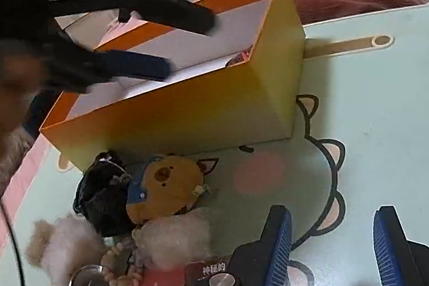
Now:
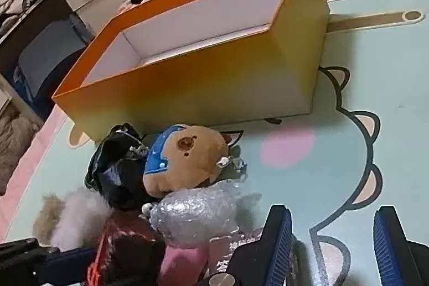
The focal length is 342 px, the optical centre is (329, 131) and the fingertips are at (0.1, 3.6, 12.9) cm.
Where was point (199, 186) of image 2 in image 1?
[176, 214]
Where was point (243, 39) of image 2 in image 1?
[225, 68]
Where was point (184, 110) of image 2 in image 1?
[162, 141]
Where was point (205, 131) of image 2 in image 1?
[181, 161]
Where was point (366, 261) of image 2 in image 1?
[330, 282]
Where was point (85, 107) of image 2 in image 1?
[70, 138]
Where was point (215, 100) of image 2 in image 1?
[194, 130]
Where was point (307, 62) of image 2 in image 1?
[285, 88]
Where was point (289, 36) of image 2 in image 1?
[267, 63]
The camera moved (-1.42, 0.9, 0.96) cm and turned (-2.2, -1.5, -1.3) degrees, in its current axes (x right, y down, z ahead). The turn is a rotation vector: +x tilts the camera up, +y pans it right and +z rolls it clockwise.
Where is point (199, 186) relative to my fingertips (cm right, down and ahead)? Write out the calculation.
Same point in image 1: (176, 214)
Lens distortion: too large to triangulate
Depth by eye: about 18.5 cm
Right of the camera: about -7.5 cm
Down from the camera: about 3.2 cm
Offset = (right, down, depth) - fingertips = (-7.5, 3.2, 18.5) - (0.1, 3.6, 12.9) = (-7.6, -0.4, 5.6) cm
Would the fingertips close on that exact spot? no
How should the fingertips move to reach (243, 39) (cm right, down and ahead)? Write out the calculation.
Same point in image 1: (225, 68)
Lens distortion: too large to triangulate
Depth by eye: about 17.2 cm
Right of the camera: about -4.5 cm
Down from the camera: about -4.9 cm
Offset = (right, down, depth) - fingertips = (-4.5, -4.9, 17.2) - (0.1, 3.6, 12.9) = (-4.6, -8.5, 4.3) cm
Would the fingertips close on that exact spot? no
